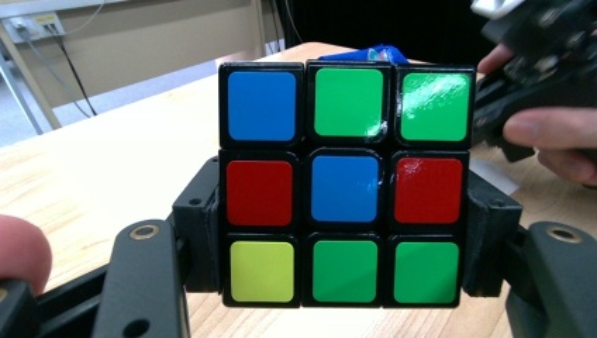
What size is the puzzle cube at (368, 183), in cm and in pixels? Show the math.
Physical size ≈ 6.0 cm
Endpoints: (220, 183), (466, 183)
Apparent size = 466 − 220 = 246 px
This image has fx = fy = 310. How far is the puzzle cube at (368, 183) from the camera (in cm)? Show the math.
Distance = focal length × physical size ÷ apparent size = 310 × 6.0 ÷ 246 = 7.6 cm
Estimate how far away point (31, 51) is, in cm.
114.8
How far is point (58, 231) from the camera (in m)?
0.240
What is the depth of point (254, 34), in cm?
183.8
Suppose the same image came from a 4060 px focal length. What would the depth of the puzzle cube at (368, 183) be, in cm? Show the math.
Distance = focal length × physical size ÷ apparent size = 4060 × 6.0 ÷ 246 = 99.0 cm
